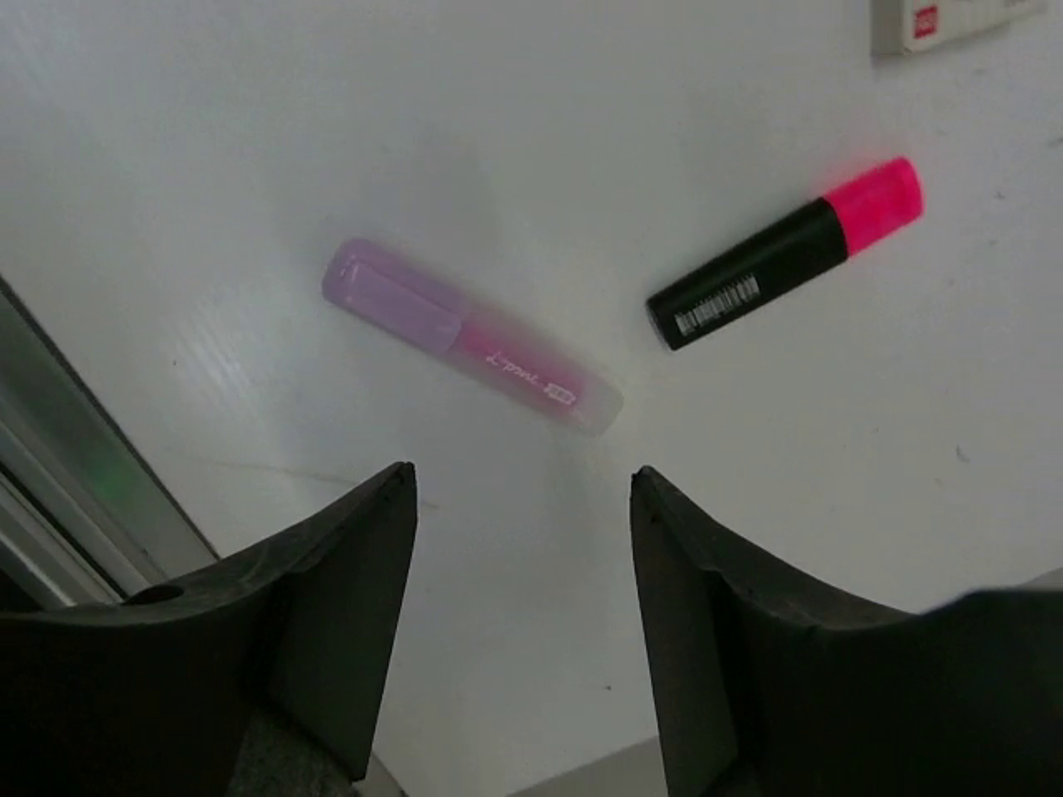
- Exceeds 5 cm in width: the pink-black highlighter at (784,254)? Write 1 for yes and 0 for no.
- 0
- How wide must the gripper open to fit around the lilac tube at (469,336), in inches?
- 1.0 in
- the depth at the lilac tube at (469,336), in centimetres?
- 23.3 cm
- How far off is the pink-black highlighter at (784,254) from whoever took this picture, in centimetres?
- 23.5 cm
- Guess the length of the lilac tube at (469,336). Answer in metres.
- 0.124 m
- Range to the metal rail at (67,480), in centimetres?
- 23.2 cm
